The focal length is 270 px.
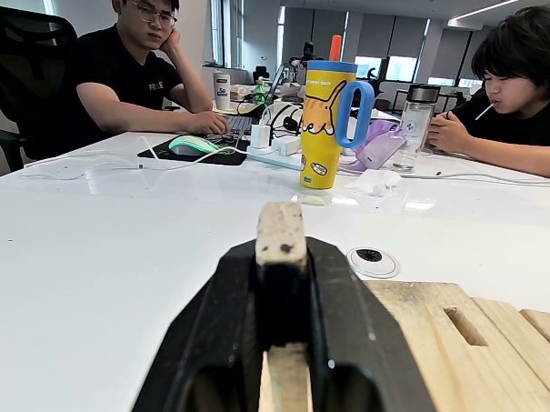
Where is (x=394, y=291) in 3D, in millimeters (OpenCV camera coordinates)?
(91, 66, 205)

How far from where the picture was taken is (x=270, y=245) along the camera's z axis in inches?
2.72

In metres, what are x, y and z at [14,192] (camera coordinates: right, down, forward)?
(-0.349, -0.018, 0.377)

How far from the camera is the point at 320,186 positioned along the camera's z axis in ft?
1.481

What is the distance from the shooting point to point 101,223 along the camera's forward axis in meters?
0.320

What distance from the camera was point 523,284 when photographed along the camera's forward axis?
10.39 inches

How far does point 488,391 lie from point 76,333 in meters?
0.258

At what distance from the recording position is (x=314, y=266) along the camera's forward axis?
70 mm

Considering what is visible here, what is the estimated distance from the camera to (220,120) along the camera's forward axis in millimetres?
803

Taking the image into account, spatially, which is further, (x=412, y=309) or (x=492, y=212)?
(x=492, y=212)

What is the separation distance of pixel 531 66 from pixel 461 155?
0.262m

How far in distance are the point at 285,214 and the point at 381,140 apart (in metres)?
0.583

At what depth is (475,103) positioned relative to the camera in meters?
0.907

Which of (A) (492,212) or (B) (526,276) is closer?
(B) (526,276)

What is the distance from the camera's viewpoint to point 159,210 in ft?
1.162

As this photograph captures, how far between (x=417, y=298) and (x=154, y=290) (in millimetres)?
210

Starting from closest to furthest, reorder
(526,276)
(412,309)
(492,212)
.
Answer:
1. (412,309)
2. (526,276)
3. (492,212)

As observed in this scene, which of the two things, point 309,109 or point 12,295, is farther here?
point 309,109

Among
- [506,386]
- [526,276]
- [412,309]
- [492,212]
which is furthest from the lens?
[492,212]

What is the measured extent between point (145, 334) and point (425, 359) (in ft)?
0.603

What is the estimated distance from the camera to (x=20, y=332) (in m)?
0.186

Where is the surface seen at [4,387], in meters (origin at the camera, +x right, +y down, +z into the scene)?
(-0.157, 0.105, 0.152)

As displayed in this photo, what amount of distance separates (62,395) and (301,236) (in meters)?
0.181
